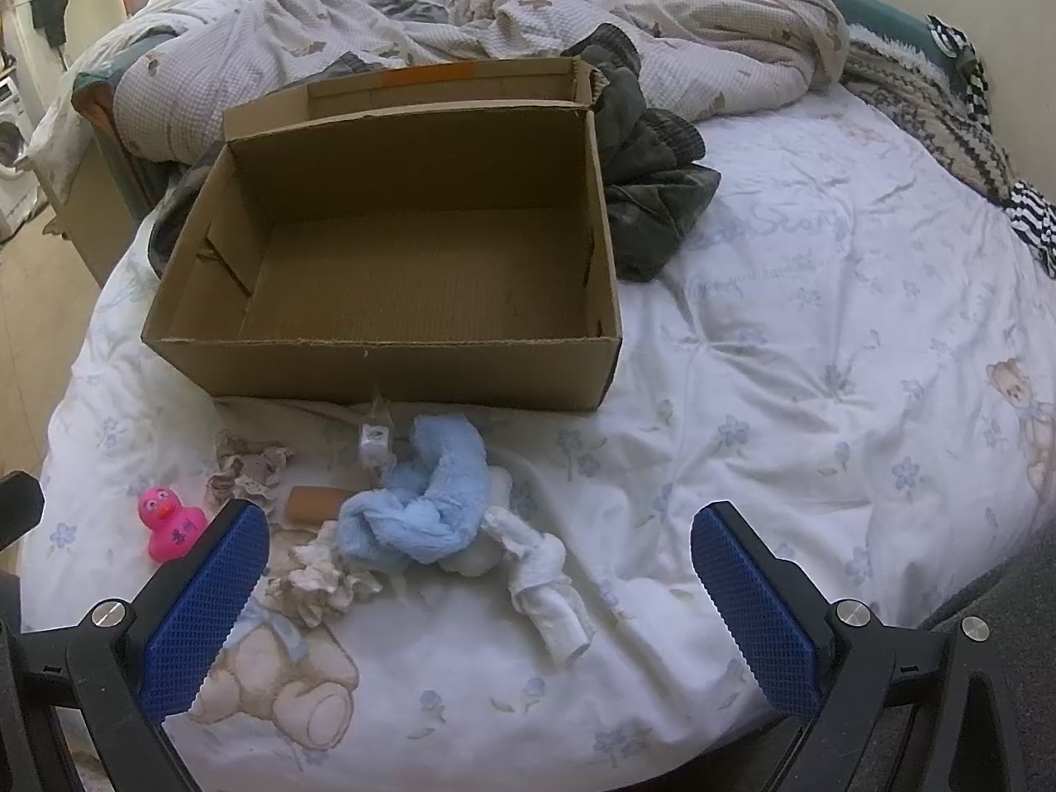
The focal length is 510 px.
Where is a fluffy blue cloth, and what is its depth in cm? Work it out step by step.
Location: (429, 506)
Opposite edges: (370, 567), (480, 435)
Apparent size = √((480 - 370)² + (567 - 435)²) = 172 px
True size ≈ 8.7 cm
Distance = focal length × true size / apparent size = 510 × 8.7 / 172 = 25.8 cm
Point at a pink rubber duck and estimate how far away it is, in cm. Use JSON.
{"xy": [177, 525], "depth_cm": 24.2}
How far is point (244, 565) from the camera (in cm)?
9.5
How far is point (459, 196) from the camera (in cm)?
39.7
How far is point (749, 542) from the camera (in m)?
0.084
